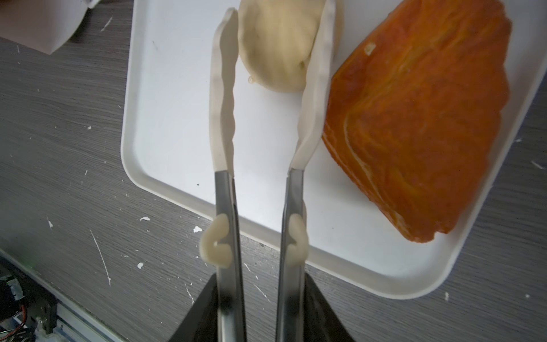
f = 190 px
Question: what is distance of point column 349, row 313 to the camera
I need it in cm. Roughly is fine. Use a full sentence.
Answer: From where the picture was taken, point column 349, row 313 is about 17cm away.

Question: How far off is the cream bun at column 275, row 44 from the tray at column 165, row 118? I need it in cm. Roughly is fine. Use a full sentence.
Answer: The distance of the tray at column 165, row 118 from the cream bun at column 275, row 44 is about 14cm.

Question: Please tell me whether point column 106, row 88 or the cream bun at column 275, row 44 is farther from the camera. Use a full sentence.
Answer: Between the cream bun at column 275, row 44 and point column 106, row 88, the one that lies farther from the camera is point column 106, row 88.

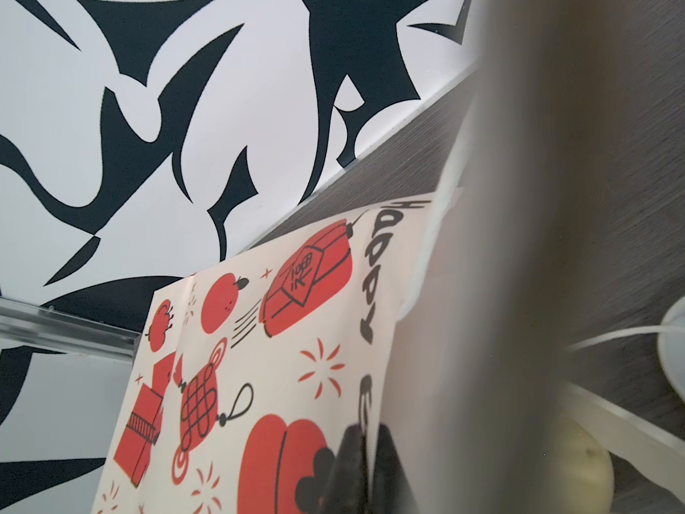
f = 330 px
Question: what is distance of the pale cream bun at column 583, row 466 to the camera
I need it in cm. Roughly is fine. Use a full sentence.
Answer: From where the picture was taken, the pale cream bun at column 583, row 466 is about 15cm away.

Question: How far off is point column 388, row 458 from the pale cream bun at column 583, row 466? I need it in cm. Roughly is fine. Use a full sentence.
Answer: The distance of the pale cream bun at column 583, row 466 from point column 388, row 458 is about 14cm.

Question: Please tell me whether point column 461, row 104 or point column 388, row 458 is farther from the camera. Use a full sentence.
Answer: Between point column 388, row 458 and point column 461, row 104, the one that lies farther from the camera is point column 461, row 104.

